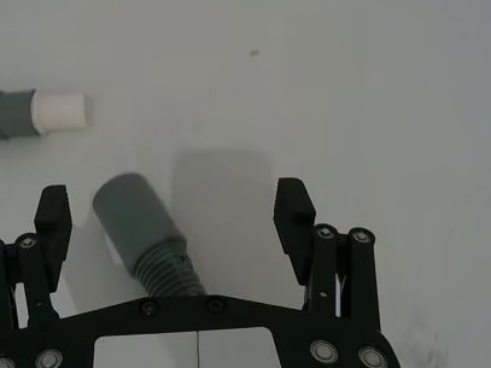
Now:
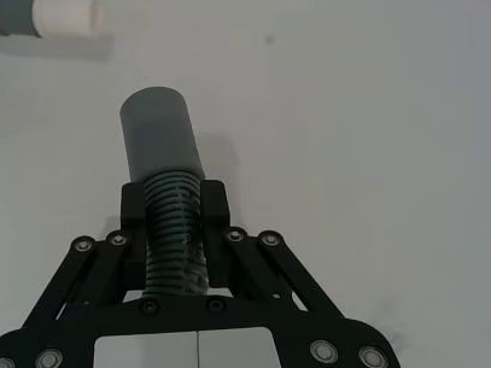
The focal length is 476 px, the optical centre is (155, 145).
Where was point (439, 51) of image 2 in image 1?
[401, 85]
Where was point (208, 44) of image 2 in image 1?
[175, 103]
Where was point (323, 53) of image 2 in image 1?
[289, 100]
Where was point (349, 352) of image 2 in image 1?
on the gripper
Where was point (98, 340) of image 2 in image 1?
on the gripper
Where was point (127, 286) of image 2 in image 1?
out of view
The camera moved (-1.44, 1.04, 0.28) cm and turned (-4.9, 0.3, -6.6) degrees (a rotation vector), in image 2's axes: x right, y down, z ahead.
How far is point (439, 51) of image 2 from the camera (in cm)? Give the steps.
In image 1: (401, 85)
Lens distortion: small
Corrected for the turn = (401, 85) rotated by (4.9, -0.3, 6.6) degrees = (408, 72)
Shift in x = 408 - 439 = -31 px
Pixels from centre = 408 - 155 = 253 px
Depth = (focal length × move right - pixels from centre × move ahead) / shift = (476 × (-1.44) - 253 × 0.28) / (-31) = (-685.44 - 70.84) / (-31) = -756.28 / (-31) = 24.4 cm
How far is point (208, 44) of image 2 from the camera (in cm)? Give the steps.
In image 1: (175, 103)
Lens distortion: small
Corrected for the turn = (175, 103) rotated by (4.9, -0.3, 6.6) degrees = (180, 64)
Shift in x = 180 - 208 = -28 px
Pixels from centre = 180 - 155 = 25 px
Depth = (focal length × move right - pixels from centre × move ahead) / shift = (476 × (-1.44) - 25 × 0.28) / (-28) = (-685.44 - 7) / (-28) = -692.44 / (-28) = 24.7 cm
